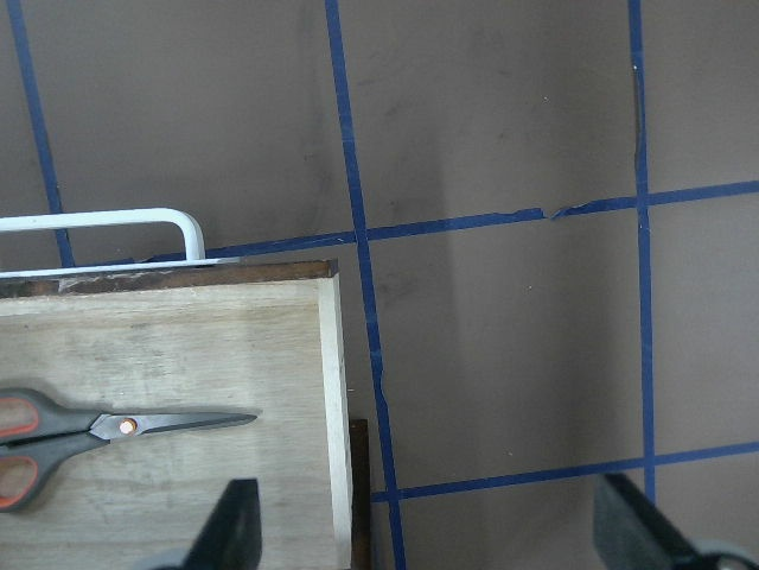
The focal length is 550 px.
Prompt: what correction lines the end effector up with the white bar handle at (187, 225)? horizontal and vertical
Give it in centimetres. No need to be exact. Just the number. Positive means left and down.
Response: 12, -8

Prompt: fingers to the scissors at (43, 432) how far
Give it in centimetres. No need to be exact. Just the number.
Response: 29

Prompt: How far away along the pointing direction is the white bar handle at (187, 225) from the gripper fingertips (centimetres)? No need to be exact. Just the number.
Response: 16

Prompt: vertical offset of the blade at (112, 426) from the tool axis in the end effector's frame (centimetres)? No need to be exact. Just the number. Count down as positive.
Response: 5

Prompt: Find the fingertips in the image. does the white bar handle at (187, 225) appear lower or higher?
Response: higher

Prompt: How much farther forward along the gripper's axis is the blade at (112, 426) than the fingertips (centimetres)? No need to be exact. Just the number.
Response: 18

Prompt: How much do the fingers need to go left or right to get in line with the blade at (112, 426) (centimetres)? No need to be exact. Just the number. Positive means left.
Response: 18

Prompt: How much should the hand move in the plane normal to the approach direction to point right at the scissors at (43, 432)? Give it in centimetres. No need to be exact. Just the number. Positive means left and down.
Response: 22, 5

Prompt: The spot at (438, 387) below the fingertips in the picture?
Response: no

